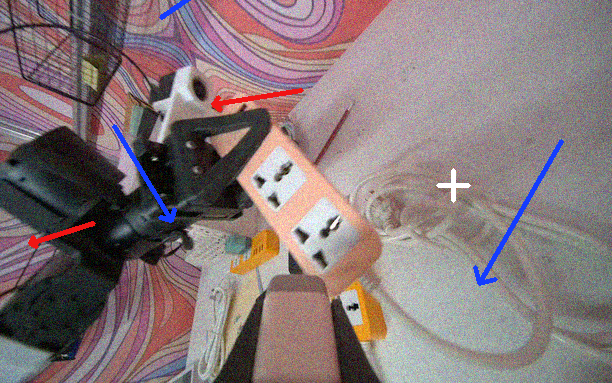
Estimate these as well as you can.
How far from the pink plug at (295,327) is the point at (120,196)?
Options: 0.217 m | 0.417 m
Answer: 0.217 m
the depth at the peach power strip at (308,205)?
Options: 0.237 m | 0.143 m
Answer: 0.143 m
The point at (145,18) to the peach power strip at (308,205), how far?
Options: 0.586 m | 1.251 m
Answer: 0.586 m
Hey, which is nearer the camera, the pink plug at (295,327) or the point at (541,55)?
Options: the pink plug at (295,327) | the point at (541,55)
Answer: the pink plug at (295,327)
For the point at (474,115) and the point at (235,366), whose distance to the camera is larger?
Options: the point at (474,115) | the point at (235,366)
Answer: the point at (474,115)
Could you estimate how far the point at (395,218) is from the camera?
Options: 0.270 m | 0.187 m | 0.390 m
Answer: 0.270 m
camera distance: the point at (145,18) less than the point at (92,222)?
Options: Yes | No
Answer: No
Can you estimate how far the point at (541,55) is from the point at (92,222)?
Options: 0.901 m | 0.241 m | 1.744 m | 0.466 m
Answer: 0.466 m
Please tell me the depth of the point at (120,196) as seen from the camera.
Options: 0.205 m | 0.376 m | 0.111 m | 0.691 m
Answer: 0.205 m
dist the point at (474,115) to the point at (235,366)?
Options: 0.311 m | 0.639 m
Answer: 0.311 m
